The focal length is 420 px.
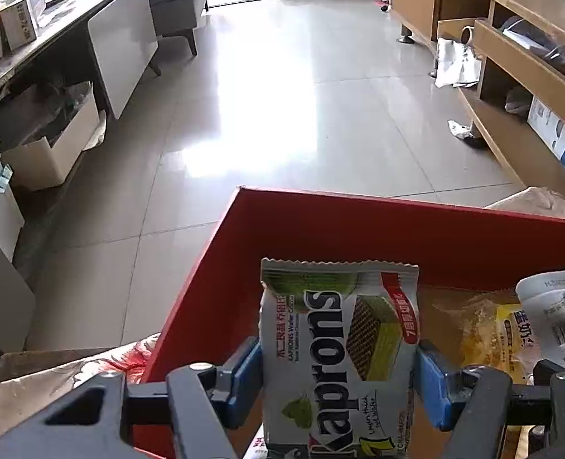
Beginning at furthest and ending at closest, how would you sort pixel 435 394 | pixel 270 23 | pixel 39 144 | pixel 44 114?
pixel 270 23 → pixel 44 114 → pixel 39 144 → pixel 435 394

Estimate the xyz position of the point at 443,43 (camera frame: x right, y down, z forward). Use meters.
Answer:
(0.380, -0.464, 0.890)

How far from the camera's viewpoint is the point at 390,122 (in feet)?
3.239

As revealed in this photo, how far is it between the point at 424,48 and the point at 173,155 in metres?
1.027

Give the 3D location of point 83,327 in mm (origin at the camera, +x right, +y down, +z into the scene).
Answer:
(-336, 156, 623)

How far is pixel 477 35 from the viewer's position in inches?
26.80

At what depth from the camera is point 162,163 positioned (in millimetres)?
955

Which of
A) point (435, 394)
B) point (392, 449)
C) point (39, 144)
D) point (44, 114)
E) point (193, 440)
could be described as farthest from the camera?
point (44, 114)

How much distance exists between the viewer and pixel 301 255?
0.291 m

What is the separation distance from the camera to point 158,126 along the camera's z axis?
1.099 meters

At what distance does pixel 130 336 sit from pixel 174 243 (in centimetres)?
20.5

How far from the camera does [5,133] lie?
64.2 cm

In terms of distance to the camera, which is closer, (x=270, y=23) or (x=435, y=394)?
(x=435, y=394)

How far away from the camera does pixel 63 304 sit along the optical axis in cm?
66.0

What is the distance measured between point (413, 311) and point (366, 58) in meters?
1.375

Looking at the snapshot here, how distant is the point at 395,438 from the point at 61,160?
76.1 cm

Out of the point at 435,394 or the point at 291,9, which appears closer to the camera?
the point at 435,394

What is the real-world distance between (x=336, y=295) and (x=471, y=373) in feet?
0.178

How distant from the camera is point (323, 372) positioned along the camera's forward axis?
0.439 feet

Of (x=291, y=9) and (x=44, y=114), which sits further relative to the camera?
(x=291, y=9)

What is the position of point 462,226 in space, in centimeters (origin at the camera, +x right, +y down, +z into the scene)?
(11.1, -0.2, 24.0)

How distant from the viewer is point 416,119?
39.05 inches

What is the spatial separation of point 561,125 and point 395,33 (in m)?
1.172
